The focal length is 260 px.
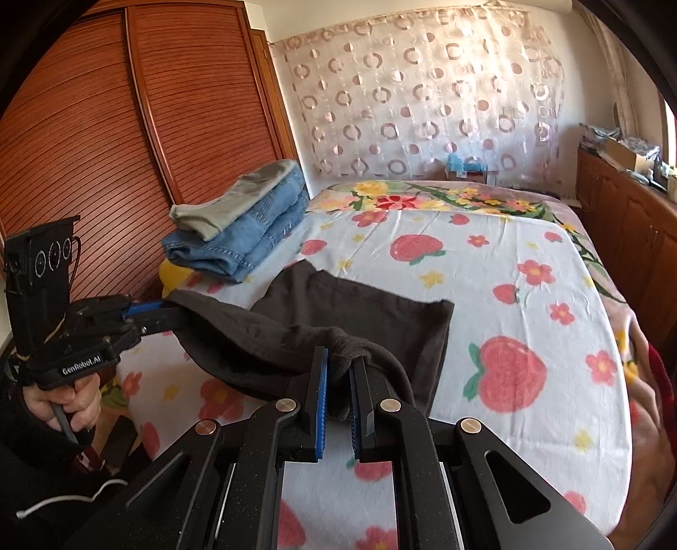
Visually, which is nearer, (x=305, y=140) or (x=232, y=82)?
(x=232, y=82)

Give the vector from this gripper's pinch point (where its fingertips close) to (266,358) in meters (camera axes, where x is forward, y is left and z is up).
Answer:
(0.020, 0.042, -0.003)

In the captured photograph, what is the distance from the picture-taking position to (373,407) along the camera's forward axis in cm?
7.8

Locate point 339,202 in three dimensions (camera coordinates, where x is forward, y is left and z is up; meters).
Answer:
(1.280, -0.023, 0.449)

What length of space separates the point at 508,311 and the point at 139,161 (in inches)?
42.27

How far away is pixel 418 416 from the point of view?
0.070 meters

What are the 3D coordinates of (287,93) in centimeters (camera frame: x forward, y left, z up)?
(157.9, 36.2, 151.5)

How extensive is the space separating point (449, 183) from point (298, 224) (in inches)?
42.73

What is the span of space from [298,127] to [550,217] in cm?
178.9

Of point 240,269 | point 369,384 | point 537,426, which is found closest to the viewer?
point 369,384

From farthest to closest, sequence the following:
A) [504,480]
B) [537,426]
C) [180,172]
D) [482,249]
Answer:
[180,172] → [482,249] → [537,426] → [504,480]

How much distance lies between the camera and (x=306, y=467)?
0.164 metres

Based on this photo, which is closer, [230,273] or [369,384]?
[369,384]

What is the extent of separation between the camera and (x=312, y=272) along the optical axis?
33.8 centimetres

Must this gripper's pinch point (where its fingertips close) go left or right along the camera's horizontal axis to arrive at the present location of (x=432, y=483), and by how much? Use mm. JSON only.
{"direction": "right", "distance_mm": 21}

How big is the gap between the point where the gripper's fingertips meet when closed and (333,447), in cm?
9.0

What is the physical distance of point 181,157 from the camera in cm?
80.4

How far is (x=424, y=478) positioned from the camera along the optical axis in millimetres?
47

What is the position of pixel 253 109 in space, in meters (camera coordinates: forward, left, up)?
(1.065, 0.418, 0.928)

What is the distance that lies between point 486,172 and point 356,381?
189.3 centimetres

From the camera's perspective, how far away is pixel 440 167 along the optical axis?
1.578m

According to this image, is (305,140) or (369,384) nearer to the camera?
(369,384)

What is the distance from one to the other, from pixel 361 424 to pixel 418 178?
6.303ft

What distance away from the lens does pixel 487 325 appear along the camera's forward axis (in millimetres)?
220

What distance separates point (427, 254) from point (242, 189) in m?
0.355

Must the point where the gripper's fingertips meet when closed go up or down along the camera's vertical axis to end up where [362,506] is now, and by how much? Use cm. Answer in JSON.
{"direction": "down", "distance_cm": 10.6}

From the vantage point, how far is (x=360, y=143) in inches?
66.07
